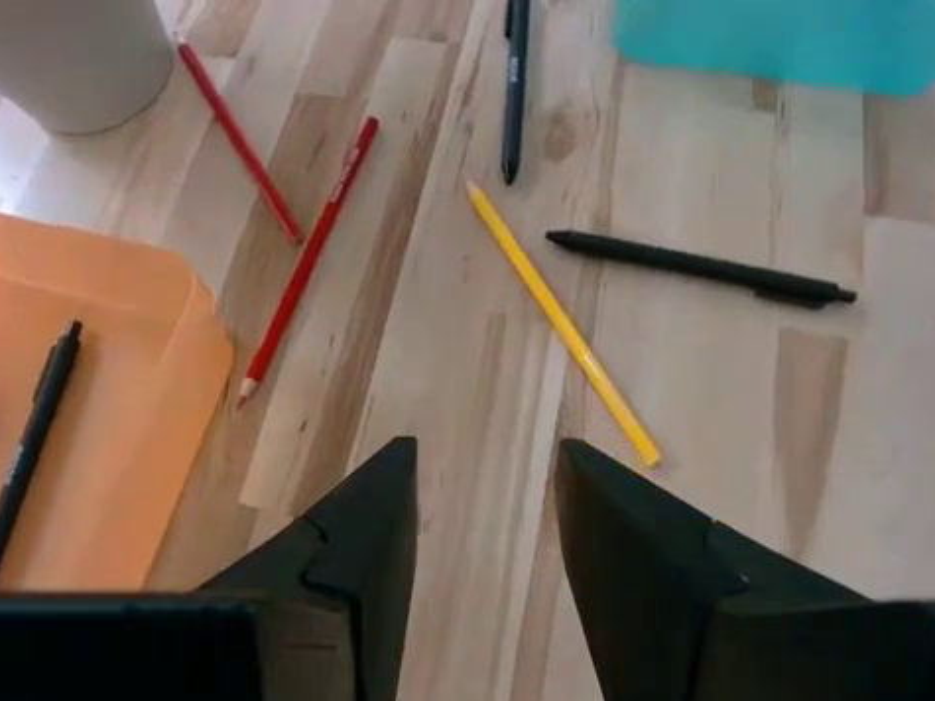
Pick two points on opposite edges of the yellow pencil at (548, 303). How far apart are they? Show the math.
Actual size ≈ 16.9 cm
Edge pixels: (467, 182), (656, 463)
Size in the image = √((656 − 467)² + (463 − 182)²) = 339 px
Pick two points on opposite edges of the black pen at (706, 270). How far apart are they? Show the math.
Actual size ≈ 14.5 cm
Edge pixels: (546, 235), (851, 302)
Size in the image = √((851 − 546)² + (302 − 235)²) = 312 px
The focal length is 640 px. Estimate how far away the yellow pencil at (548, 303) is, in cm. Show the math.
Depth = focal length × actual size ÷ size in the image = 640 × 16.9 ÷ 339 = 31.9 cm
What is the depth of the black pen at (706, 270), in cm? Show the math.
Depth = focal length × actual size ÷ size in the image = 640 × 14.5 ÷ 312 = 29.7 cm
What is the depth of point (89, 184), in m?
0.354
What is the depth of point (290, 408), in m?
0.300
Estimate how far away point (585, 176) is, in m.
0.333
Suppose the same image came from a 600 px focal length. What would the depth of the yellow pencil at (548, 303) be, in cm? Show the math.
Depth = focal length × actual size ÷ size in the image = 600 × 16.9 ÷ 339 = 29.9 cm
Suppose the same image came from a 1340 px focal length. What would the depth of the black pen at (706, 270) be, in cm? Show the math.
Depth = focal length × actual size ÷ size in the image = 1340 × 14.5 ÷ 312 = 62.3 cm
